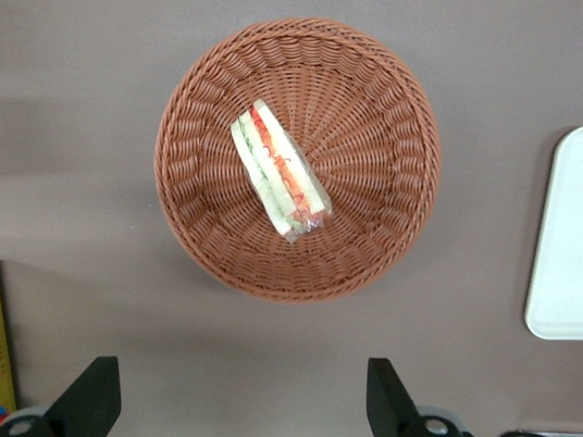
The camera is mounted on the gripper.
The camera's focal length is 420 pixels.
Looking through the camera, the spot at <375, 410> is about 13 cm away.
The distance from the camera to the tray at <581, 234> comes out to 51 cm.
In the comparison between the sandwich at <277, 169> and the basket at <384, 245>, the closer to the camera is the sandwich.
The spot at <1, 216> lies at roughly 50 cm from the camera.
The z-distance from the camera to the spot at <331, 79> is 45 cm.
The depth of the spot at <393, 350> exceeds that of the spot at <369, 264> by 8 cm.
The depth of the spot at <475, 435> is 59 cm.
As the crow flies, the basket at <384, 245> to the sandwich at <277, 169> is 16 cm.
